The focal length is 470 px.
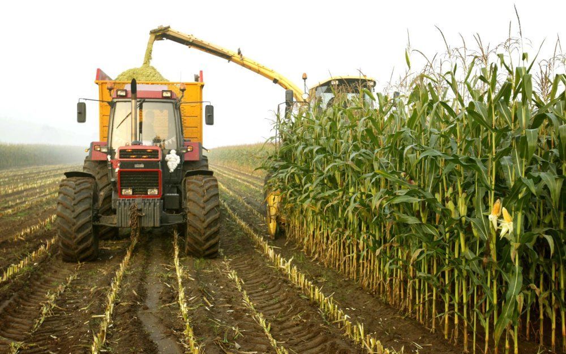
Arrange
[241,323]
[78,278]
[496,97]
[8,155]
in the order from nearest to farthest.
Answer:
[496,97] → [241,323] → [78,278] → [8,155]

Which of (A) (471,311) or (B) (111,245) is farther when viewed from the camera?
(B) (111,245)

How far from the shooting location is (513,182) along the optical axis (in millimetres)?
3311

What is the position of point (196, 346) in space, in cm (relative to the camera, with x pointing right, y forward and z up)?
(-70, 377, -137)

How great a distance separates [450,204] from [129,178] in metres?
4.60

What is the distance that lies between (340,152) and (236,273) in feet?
6.72

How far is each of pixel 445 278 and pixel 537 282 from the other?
74cm

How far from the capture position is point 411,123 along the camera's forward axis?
13.6 feet

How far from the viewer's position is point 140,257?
22.2ft

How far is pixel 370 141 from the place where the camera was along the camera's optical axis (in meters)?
5.14

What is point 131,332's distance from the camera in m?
4.03

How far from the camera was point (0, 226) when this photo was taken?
353 inches

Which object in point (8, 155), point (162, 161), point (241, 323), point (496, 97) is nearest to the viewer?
point (496, 97)

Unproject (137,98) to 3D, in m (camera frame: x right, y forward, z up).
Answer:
(-2.27, 7.27, 1.23)

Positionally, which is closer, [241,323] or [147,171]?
[241,323]

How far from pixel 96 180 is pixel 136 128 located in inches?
37.5

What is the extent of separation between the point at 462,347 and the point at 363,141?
2.42 m

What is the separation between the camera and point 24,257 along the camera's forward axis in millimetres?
6496

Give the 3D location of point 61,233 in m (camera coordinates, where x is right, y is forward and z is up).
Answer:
(-2.96, 6.23, -0.76)

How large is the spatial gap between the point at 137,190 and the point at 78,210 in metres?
0.82

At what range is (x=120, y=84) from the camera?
29.4 ft

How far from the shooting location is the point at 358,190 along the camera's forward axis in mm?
5324

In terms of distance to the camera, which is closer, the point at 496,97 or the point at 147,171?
the point at 496,97
